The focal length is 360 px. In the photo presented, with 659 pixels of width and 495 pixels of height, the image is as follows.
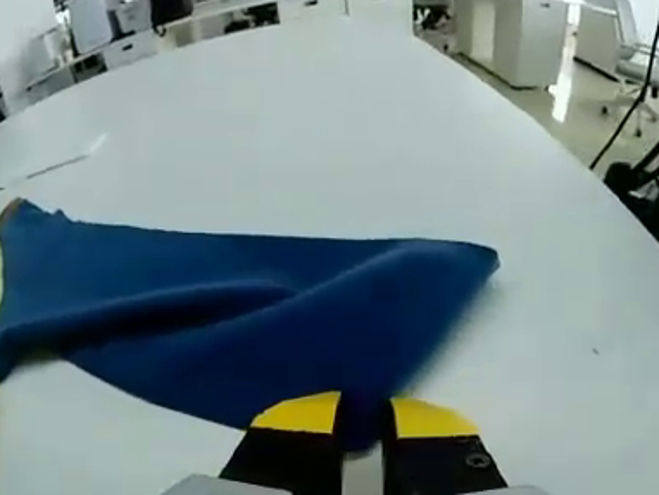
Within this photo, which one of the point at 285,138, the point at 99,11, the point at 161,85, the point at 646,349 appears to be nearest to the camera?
the point at 646,349

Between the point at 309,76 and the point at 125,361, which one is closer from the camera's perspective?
the point at 125,361

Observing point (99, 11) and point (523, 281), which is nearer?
point (523, 281)

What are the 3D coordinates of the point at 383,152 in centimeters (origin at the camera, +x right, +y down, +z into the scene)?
(4.1, -7.3, 27.3)

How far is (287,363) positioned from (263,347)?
12 mm

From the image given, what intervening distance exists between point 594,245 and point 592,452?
107mm

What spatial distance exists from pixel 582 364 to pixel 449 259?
0.073 metres

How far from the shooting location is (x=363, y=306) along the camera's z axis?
0.140 meters

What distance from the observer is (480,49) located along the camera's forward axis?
257.9 centimetres

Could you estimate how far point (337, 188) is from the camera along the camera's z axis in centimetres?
24.7

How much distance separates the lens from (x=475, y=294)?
145 millimetres

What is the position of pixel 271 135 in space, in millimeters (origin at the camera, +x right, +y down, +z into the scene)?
(-54, -101, 320)

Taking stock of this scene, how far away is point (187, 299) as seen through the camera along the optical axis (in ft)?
0.514

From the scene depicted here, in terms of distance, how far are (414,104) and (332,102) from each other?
0.282ft

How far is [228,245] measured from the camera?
0.196 m

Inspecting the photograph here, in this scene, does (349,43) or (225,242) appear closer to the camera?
(225,242)

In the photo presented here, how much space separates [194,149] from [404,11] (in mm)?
2094

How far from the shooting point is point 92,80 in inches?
29.57

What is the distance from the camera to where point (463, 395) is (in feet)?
0.385

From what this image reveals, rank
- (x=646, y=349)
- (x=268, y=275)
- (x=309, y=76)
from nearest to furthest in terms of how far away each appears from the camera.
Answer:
(x=646, y=349)
(x=268, y=275)
(x=309, y=76)

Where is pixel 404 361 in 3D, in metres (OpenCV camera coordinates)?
(0.027, 0.042, 0.127)

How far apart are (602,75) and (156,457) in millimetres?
4025

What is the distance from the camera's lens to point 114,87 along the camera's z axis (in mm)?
606
